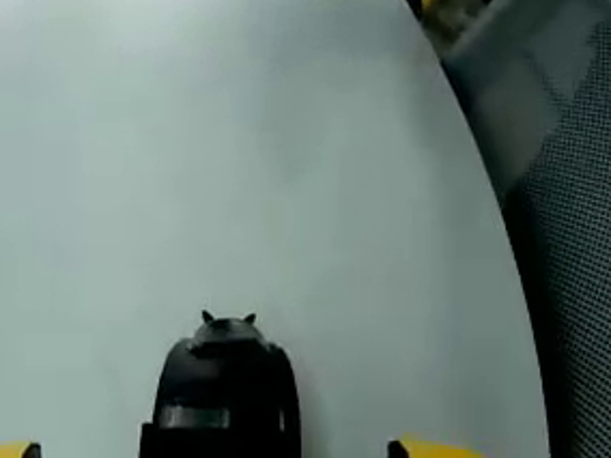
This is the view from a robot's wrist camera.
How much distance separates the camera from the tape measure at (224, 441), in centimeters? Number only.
11.2

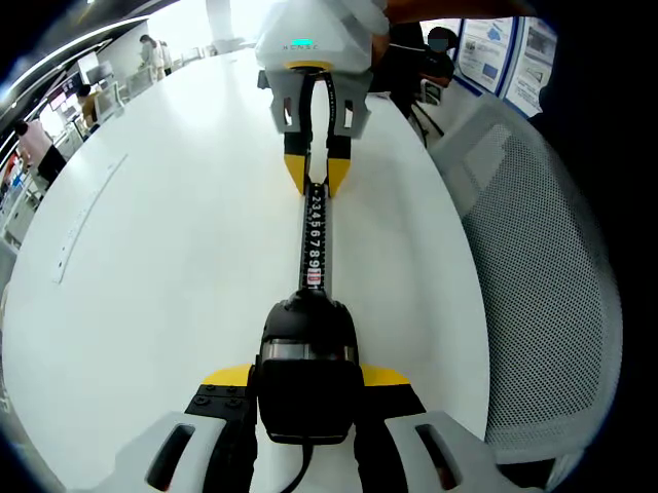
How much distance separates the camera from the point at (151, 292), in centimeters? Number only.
17.2

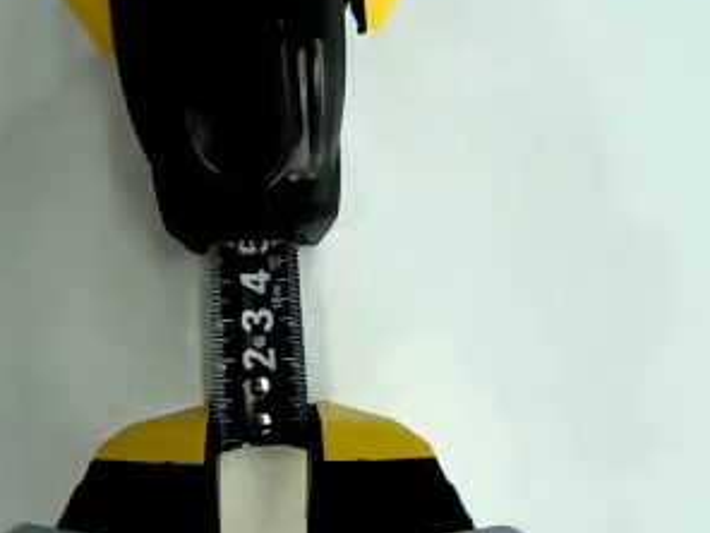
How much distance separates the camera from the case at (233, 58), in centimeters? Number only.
7.8

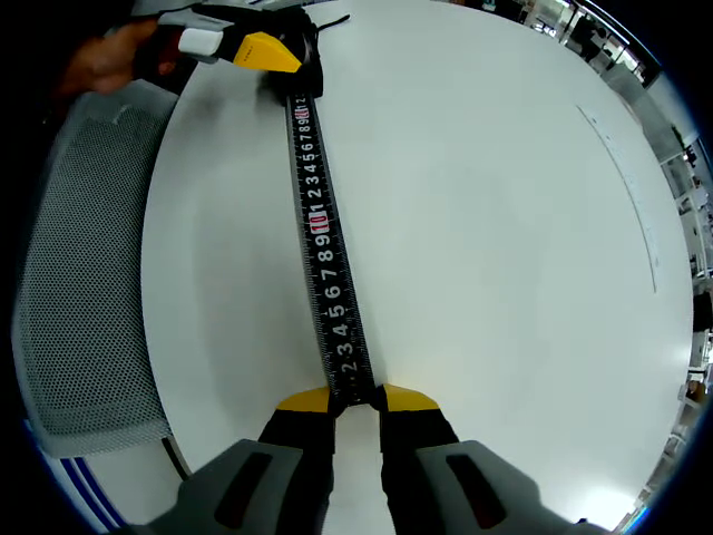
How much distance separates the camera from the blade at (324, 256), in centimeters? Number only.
12.4

